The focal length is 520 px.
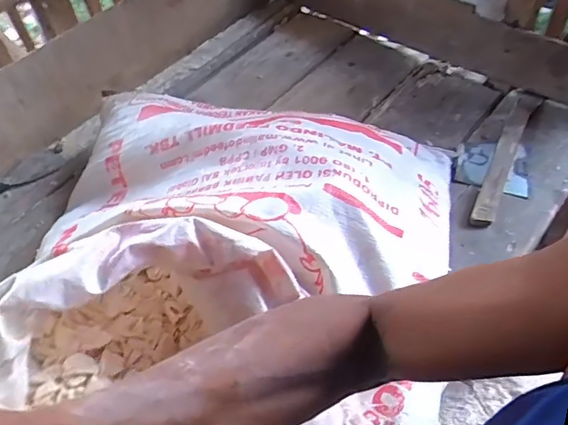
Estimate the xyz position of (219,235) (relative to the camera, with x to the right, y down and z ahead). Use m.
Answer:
(-0.064, 0.023, 0.520)

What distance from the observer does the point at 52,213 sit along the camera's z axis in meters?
0.863

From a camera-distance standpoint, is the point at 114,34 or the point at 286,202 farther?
the point at 114,34

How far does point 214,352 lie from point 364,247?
279mm

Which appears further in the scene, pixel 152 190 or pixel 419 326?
pixel 152 190

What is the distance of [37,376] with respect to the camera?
568mm

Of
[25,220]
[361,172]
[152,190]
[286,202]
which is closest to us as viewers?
[286,202]

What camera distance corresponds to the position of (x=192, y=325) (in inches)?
25.30

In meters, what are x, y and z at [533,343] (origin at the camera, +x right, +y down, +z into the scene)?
(0.134, 0.071, 0.280)

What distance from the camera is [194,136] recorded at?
28.42 inches

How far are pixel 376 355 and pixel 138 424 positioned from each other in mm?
165

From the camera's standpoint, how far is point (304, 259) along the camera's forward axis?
54.6 centimetres

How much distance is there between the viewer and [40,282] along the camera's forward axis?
475 millimetres

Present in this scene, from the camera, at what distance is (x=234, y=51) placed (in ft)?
3.463

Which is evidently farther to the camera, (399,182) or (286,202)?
(399,182)

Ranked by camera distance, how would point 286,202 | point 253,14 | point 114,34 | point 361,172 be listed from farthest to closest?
1. point 253,14
2. point 114,34
3. point 361,172
4. point 286,202

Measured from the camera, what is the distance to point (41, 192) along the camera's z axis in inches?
34.50

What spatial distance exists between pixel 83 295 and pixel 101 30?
0.626 metres

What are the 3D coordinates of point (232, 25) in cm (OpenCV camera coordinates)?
(-11.1, -39.9, 112.0)

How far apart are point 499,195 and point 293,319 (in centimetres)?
49.2

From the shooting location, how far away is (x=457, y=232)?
712 millimetres

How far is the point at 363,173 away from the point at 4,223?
1.940 feet

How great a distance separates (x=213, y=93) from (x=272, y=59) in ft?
0.485
